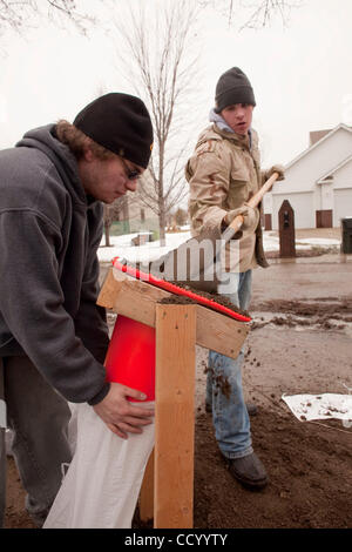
Tell me how far into the scene the shovel sits, measured from the camera. Give it in m. No need to be exact.
Answer:
1.9
Length of the young man in gray beanie seen at (x=217, y=208) (longest side) (m)? No need to be exact.
Answer:
2.0
Need the closer of the wooden frame stand and the young man in gray beanie seen at (x=217, y=208) to the camera.
Answer:
wooden frame stand
